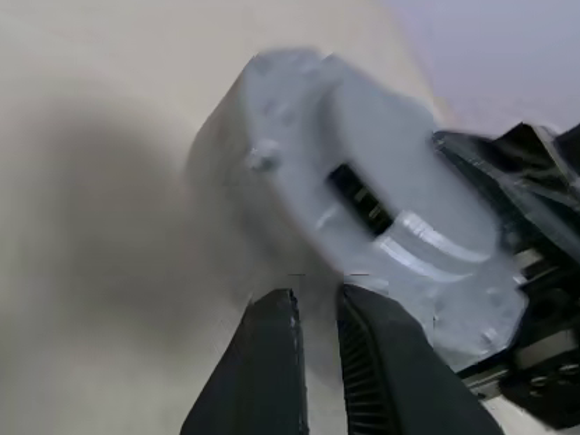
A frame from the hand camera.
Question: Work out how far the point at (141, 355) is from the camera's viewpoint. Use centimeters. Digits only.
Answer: 17.6

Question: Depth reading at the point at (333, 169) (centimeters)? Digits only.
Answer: 11.1

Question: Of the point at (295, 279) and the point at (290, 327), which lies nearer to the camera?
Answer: point at (290, 327)

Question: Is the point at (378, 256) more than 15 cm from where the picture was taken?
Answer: nope

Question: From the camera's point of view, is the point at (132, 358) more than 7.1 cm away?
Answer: yep

